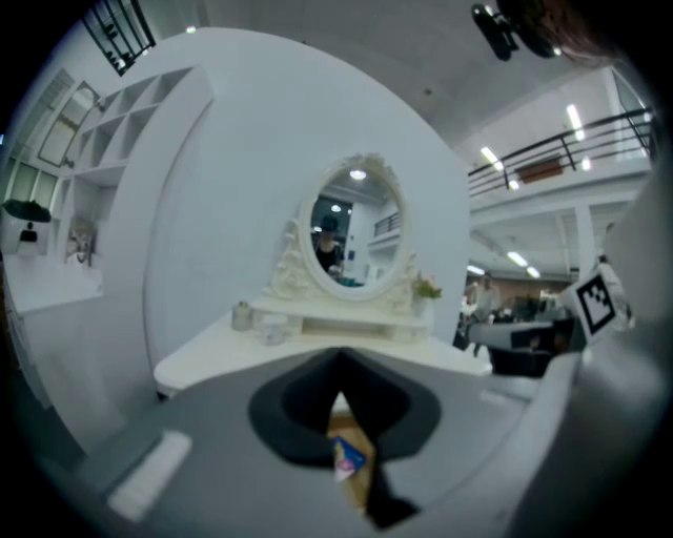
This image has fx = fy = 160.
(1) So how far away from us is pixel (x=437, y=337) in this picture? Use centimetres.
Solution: 86.7 centimetres, roughly.
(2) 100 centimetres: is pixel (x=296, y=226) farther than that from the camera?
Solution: no
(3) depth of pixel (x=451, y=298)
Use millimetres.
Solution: 892 millimetres, roughly.
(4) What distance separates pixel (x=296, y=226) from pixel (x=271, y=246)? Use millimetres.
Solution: Around 130 millimetres.
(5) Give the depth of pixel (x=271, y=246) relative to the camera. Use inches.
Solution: Looks like 24.2 inches.
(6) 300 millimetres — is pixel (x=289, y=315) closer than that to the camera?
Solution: no
